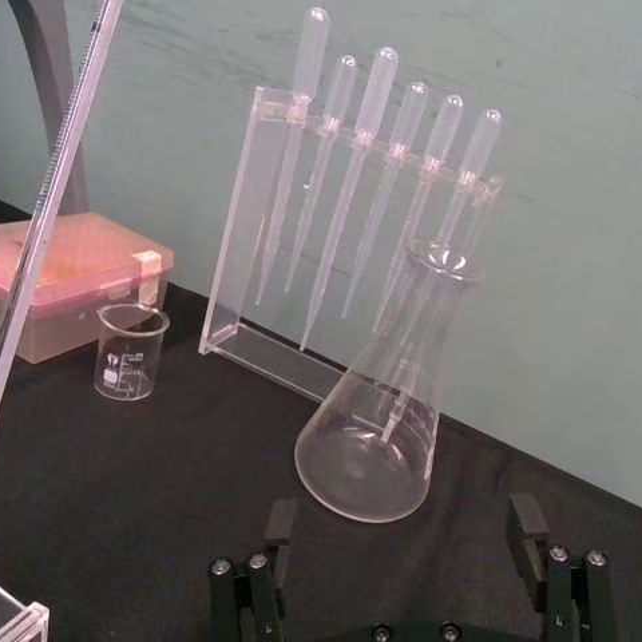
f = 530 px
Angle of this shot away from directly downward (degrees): 63
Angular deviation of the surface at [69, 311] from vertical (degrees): 4
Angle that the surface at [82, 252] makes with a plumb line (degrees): 89
